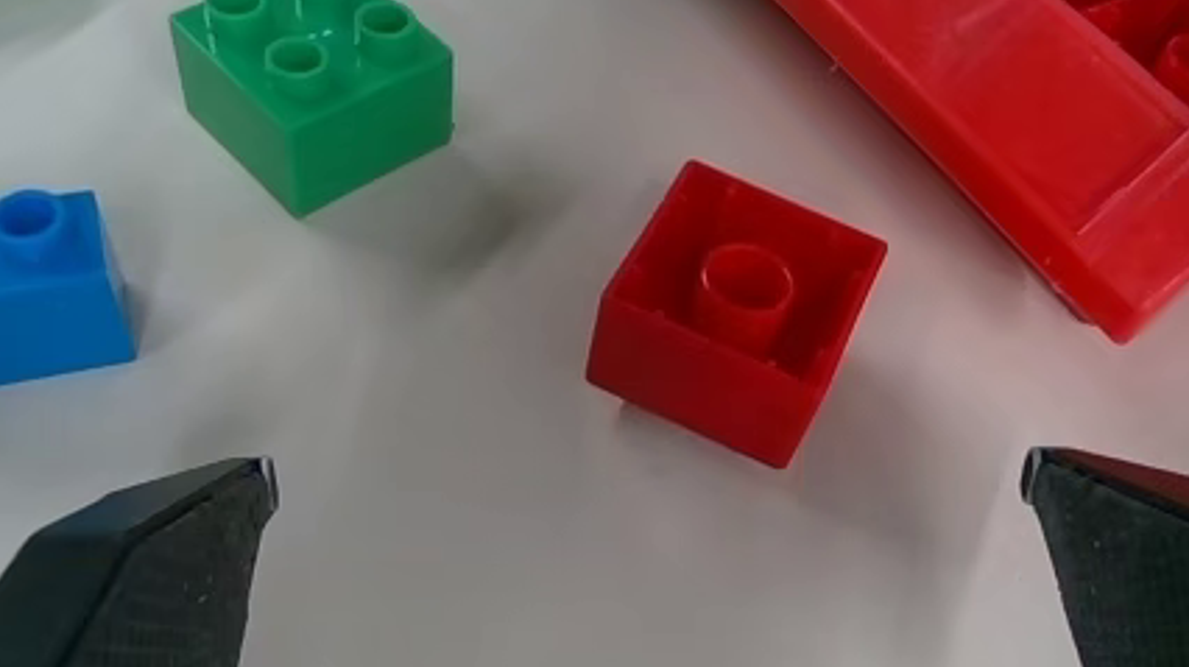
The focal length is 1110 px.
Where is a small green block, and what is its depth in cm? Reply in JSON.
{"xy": [313, 73], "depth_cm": 16.5}
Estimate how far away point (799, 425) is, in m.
0.15
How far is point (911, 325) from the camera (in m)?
0.18
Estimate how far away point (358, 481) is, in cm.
14.9
